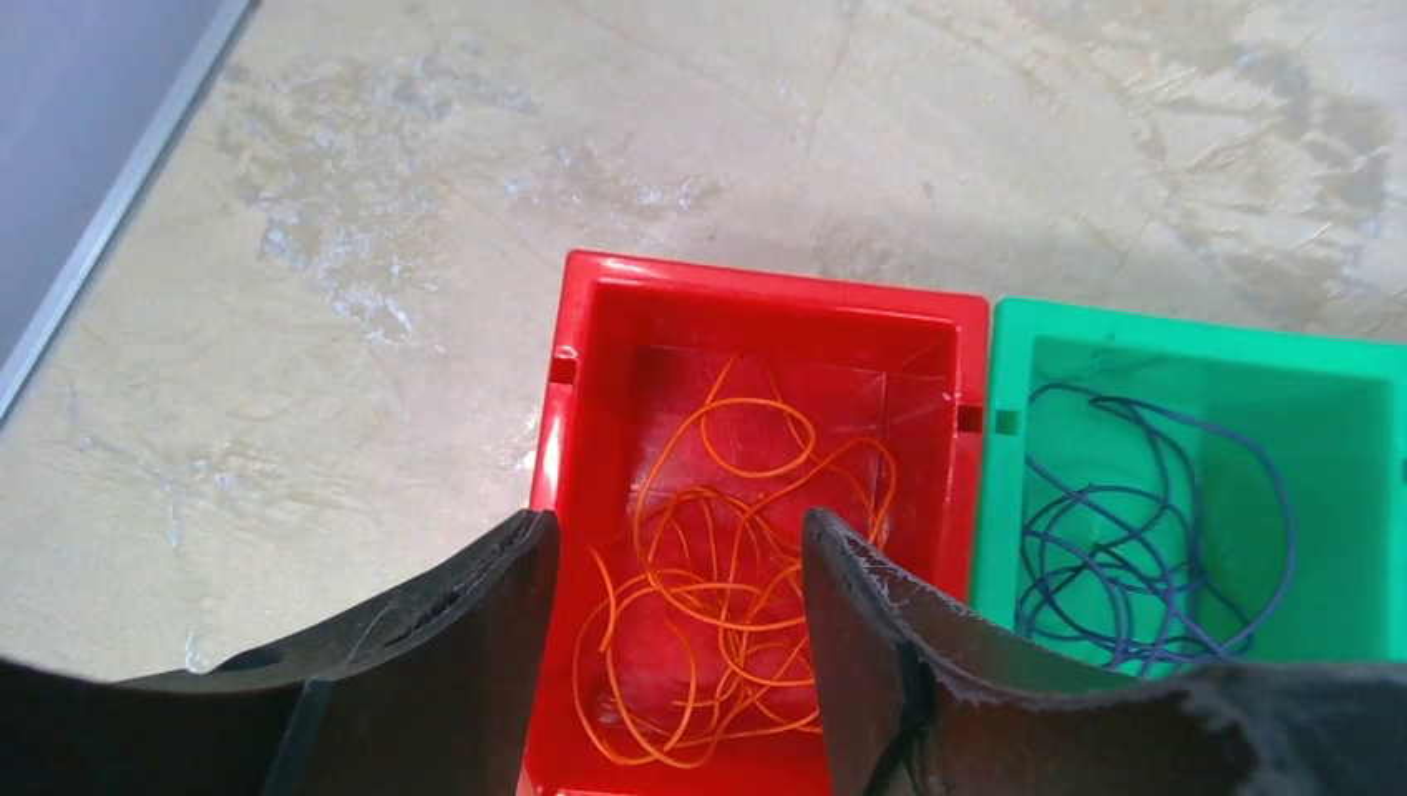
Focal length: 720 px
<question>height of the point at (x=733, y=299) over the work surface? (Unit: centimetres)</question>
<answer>Roughly 7.7 centimeters</answer>
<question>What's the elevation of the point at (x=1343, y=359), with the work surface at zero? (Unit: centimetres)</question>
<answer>Roughly 7.9 centimeters</answer>
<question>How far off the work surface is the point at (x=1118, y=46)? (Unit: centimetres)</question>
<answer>Roughly 0.0 centimeters</answer>
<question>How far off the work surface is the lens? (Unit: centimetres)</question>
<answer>Roughly 27.2 centimeters</answer>
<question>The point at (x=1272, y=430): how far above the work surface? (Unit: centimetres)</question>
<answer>Roughly 4.5 centimeters</answer>
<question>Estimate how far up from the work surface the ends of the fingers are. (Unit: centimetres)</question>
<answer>Roughly 12.2 centimeters</answer>
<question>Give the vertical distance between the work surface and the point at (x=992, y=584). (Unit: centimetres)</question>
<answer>Roughly 8.0 centimeters</answer>
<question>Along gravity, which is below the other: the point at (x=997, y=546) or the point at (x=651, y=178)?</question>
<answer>The point at (x=651, y=178)</answer>
